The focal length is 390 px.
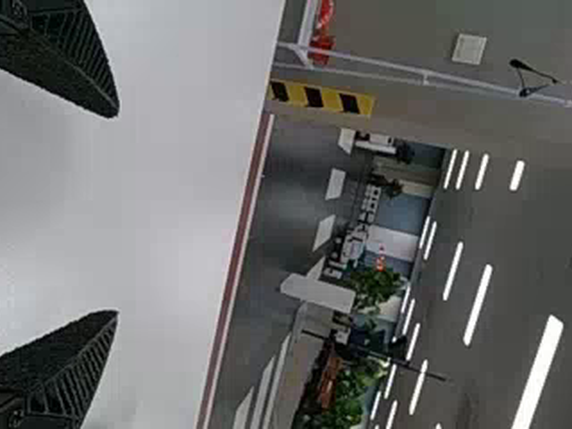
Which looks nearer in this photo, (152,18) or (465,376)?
(152,18)

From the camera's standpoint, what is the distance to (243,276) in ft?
11.22

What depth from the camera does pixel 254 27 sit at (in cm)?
39.9

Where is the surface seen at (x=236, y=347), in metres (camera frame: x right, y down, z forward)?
(-0.479, 1.294, 3.742)

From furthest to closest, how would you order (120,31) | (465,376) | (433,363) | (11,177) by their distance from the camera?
(433,363), (465,376), (120,31), (11,177)

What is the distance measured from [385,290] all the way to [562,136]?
7.67m

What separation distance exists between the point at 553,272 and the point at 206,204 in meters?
4.42

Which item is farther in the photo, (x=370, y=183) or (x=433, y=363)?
(x=370, y=183)

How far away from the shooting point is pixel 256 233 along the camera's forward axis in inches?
135.87

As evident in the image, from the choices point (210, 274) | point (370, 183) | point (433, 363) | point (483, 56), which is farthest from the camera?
point (370, 183)

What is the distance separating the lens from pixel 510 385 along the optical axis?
13.505 ft

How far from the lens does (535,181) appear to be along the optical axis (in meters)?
4.96

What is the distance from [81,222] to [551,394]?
4.11m

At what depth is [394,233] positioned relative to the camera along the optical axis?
44.647 ft

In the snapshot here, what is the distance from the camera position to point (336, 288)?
4988 millimetres

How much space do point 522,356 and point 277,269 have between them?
2686 mm

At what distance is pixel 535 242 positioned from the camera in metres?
4.47

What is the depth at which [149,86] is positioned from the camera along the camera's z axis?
10.44 inches

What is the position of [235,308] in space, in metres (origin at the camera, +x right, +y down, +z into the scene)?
(-0.453, 0.832, 3.418)

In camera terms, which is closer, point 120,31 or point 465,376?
point 120,31

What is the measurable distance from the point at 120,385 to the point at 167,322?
70 mm

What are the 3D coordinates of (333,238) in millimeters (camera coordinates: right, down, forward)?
(1079, 556, 8965)

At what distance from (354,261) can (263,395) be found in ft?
15.19
